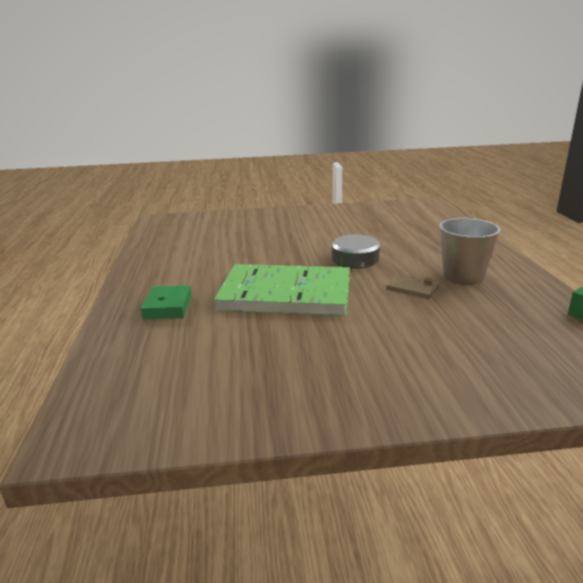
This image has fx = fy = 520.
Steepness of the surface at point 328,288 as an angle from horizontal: 0°
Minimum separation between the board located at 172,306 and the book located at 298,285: 0.043 meters
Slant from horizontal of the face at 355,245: 1°
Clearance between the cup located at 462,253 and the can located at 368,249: 0.107 meters
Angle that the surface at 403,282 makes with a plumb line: 89°
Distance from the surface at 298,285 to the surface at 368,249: 0.161 meters
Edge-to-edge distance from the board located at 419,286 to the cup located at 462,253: 0.027 meters
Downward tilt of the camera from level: 26°
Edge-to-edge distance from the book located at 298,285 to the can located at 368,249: 0.034 meters
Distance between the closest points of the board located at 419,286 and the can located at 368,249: 0.060 meters
